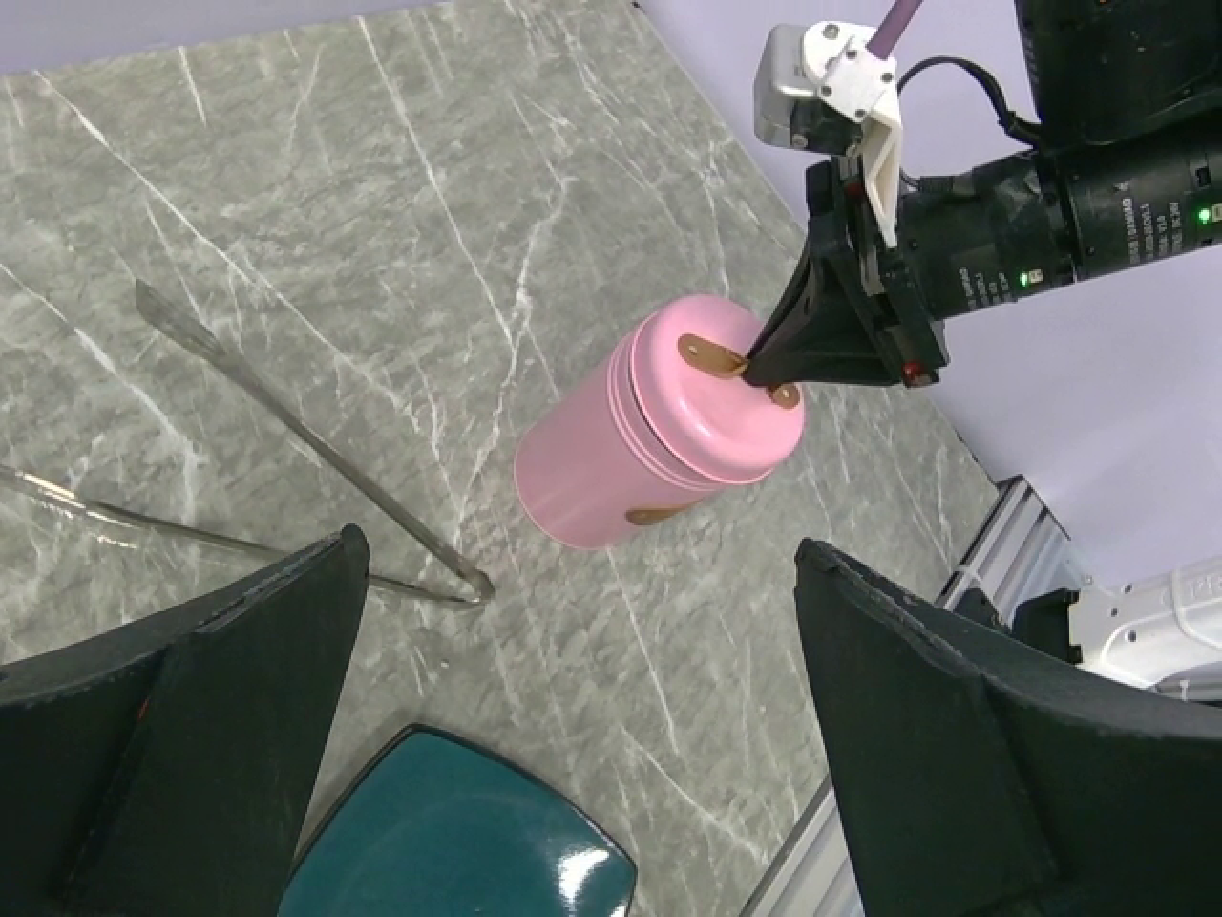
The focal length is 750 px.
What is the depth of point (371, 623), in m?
0.443
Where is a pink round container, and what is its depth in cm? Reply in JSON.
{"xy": [655, 434], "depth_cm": 39.2}
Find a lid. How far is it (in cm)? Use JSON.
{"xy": [722, 428], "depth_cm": 38.7}
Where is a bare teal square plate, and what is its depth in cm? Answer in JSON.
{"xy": [443, 831], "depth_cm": 40.8}
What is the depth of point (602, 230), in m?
0.655
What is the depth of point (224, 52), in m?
0.531
